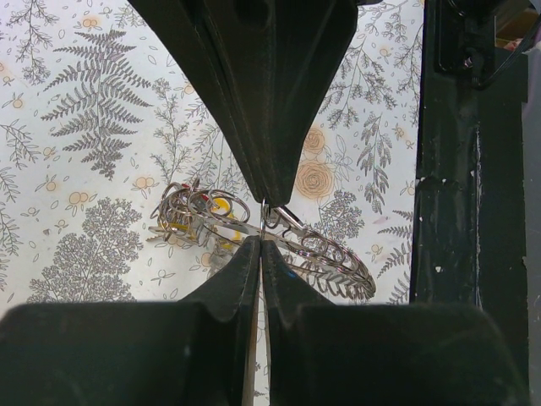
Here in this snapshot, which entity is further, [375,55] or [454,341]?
[375,55]

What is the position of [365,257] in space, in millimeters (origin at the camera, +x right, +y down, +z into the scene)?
(98, 50, 320)

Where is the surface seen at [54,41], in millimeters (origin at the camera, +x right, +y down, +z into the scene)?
(-207, -163, 324)

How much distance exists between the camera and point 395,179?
34.0 cm

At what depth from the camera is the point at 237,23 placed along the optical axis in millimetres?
84

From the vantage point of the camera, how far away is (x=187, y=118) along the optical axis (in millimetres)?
326

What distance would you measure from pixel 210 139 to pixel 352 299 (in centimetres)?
20.4

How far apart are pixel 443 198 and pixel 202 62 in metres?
0.323

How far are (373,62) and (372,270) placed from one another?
22.6 centimetres

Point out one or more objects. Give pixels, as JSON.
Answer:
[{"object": "keyring", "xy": [330, 254]}]

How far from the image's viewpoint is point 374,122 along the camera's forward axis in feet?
1.147

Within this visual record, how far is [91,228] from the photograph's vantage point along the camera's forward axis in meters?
0.295

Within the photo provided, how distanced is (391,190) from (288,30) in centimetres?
27.5

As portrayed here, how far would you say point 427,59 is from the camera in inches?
14.82

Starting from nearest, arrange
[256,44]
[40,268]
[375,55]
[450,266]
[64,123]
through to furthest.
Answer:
[256,44] < [40,268] < [64,123] < [450,266] < [375,55]

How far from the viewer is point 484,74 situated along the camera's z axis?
368mm

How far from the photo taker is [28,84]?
0.313 metres

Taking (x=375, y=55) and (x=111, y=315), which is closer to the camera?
(x=111, y=315)
